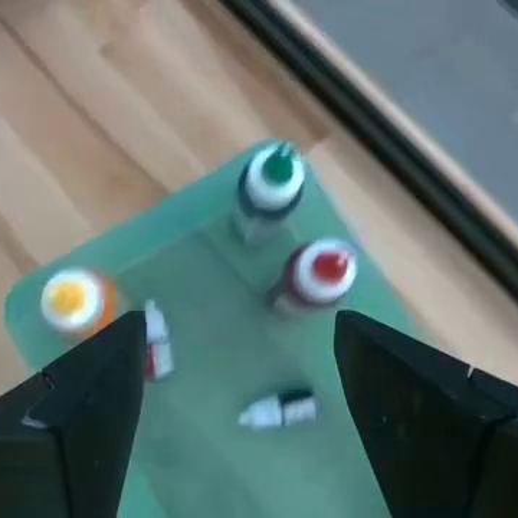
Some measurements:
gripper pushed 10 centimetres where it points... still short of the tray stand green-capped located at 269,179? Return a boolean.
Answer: True
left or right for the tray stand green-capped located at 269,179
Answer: Right
